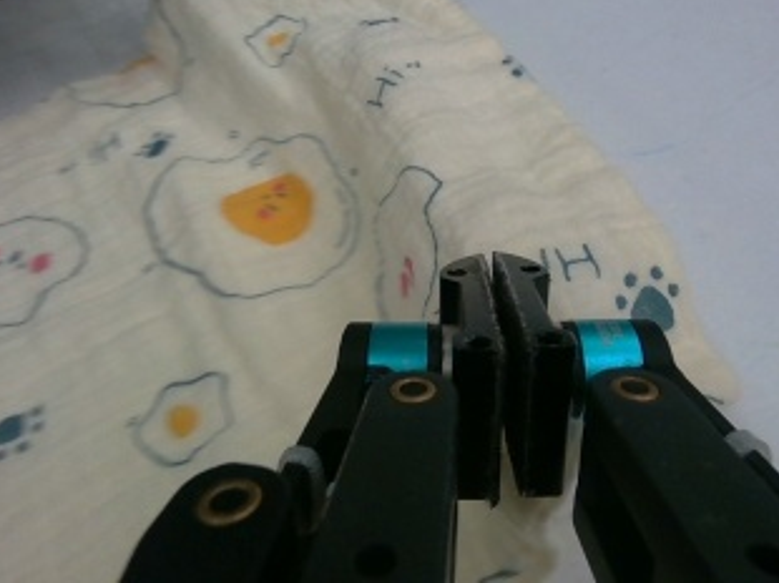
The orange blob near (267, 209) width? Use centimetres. 3.0 centimetres
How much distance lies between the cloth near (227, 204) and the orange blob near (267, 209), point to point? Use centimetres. 1.7 centimetres
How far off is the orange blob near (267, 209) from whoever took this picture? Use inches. 8.1 inches
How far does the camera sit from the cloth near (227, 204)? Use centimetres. 20.8 centimetres
